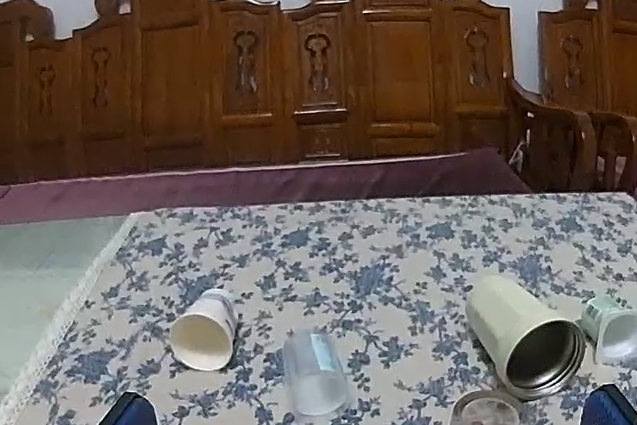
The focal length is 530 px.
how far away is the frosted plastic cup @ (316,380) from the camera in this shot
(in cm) Looks like 46.4cm.
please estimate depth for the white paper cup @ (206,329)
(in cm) The white paper cup @ (206,329) sits about 53.3cm away.
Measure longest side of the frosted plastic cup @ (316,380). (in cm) I'd guess 8.5cm.
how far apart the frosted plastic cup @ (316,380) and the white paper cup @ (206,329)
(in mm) I get 145mm.
